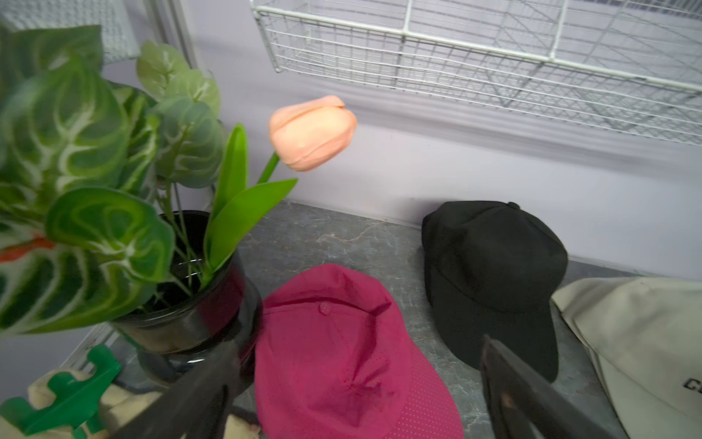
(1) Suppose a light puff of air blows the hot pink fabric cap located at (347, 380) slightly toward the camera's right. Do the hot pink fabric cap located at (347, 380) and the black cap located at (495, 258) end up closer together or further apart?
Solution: Closer together
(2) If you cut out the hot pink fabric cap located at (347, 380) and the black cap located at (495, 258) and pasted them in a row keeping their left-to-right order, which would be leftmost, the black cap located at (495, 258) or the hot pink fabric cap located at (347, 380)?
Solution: The hot pink fabric cap
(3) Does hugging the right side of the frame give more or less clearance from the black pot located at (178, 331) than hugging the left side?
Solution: More
